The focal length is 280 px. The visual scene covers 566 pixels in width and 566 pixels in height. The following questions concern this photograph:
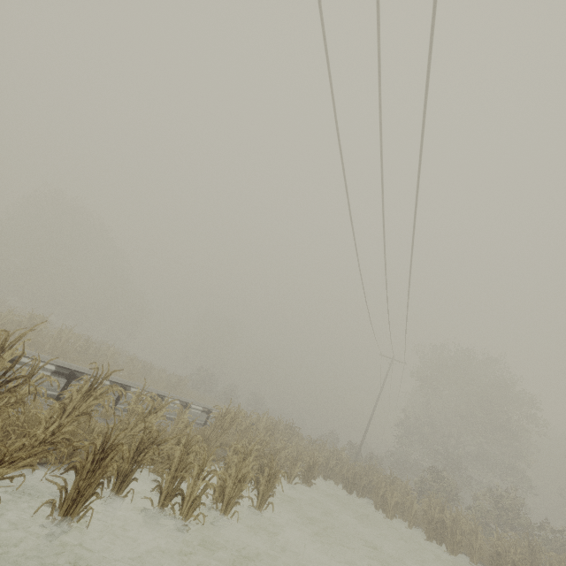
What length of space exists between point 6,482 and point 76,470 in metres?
1.30

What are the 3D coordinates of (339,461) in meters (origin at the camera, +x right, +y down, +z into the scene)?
(3.62, 11.50, 18.27)

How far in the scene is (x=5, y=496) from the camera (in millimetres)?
4469

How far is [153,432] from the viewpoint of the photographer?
19.0 ft

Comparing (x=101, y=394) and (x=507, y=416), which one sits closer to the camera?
(x=101, y=394)

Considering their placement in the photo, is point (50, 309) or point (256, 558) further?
point (50, 309)

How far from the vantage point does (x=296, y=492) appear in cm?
1388

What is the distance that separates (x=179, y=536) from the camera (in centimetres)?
545

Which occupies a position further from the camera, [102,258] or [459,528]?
[102,258]

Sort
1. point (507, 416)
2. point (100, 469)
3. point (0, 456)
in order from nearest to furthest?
point (0, 456) < point (100, 469) < point (507, 416)

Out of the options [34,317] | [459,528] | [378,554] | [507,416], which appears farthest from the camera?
[507,416]

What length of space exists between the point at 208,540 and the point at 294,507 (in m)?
6.38

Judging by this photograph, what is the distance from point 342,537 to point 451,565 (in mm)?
5436

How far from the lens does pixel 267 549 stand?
707cm

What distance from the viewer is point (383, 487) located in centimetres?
1507

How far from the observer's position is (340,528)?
36.9 feet

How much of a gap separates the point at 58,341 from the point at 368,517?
20352 mm
